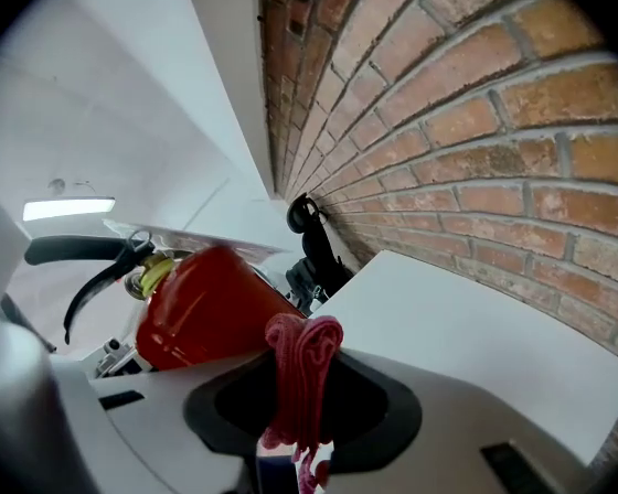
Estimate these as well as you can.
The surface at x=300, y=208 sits 89 centimetres from the camera.
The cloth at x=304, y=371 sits 8 centimetres from the camera.
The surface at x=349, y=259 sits 150 centimetres from the camera.
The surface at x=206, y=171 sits 226 centimetres from the camera.
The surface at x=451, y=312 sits 29 centimetres from the camera.
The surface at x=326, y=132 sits 42 centimetres from the camera.
